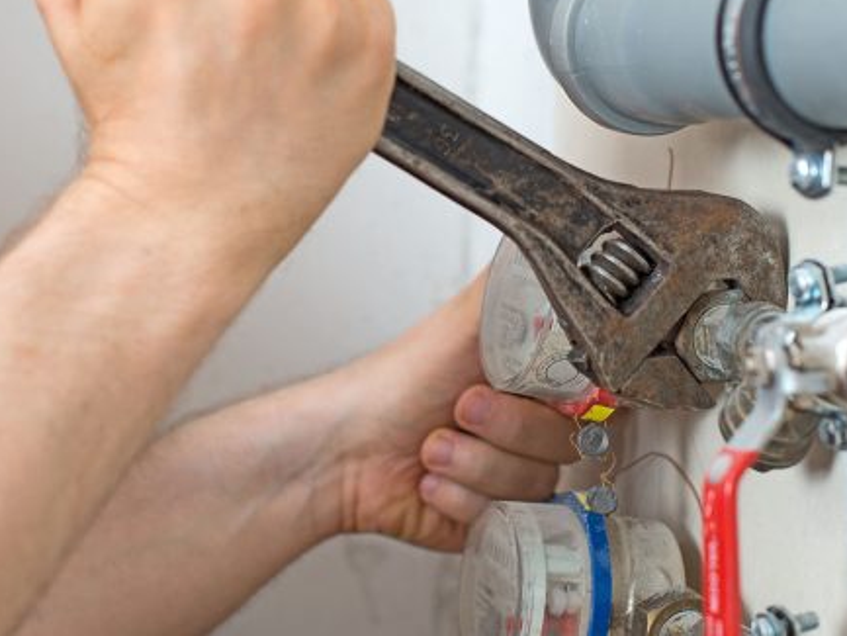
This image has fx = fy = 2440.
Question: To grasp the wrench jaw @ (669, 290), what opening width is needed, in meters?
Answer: 0.080 meters wide.

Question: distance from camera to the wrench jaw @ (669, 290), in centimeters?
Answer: Approximately 85.7 centimeters.

